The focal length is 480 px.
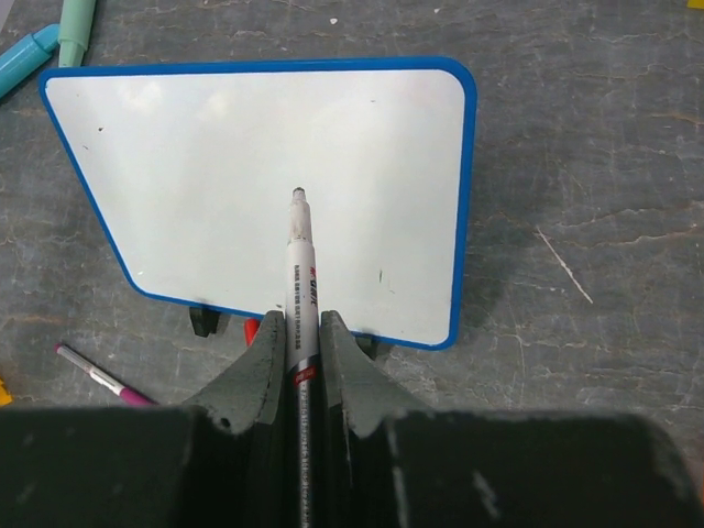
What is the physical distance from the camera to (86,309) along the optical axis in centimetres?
47.6

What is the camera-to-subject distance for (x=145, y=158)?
33.0cm

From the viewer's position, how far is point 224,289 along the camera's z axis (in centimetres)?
39.5

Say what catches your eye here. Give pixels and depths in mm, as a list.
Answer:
- marker (299, 264): 149 mm

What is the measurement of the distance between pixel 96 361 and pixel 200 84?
0.324m

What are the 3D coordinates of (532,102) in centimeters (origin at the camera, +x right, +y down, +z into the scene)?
(14.6, -13.2, 40.0)

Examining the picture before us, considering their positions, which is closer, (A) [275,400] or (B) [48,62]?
(A) [275,400]

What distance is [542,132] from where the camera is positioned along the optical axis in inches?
15.51

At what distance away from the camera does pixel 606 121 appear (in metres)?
0.384

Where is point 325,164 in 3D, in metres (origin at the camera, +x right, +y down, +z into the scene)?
(-0.017, -0.061, 0.289)

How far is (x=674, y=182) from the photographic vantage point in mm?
365

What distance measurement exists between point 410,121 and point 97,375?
38.9 cm

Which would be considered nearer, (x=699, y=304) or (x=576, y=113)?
(x=699, y=304)

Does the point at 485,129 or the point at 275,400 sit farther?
the point at 485,129

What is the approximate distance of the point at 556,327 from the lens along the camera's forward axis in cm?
36.6

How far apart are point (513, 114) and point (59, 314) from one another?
48.6 cm

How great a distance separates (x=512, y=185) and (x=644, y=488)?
1.261ft

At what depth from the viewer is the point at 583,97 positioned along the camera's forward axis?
15.41 inches
